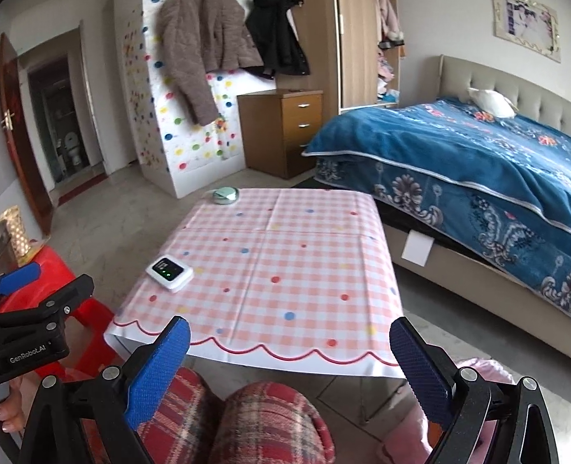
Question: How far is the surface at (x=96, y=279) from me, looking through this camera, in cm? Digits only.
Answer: 102.8

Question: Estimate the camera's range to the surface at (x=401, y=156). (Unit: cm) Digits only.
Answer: 57.5

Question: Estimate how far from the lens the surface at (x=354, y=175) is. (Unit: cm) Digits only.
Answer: 74.6

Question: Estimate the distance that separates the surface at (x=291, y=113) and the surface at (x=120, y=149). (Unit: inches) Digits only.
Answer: 89.5

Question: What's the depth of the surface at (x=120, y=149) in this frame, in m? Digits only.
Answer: 2.479

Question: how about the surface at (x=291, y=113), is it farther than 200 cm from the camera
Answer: No

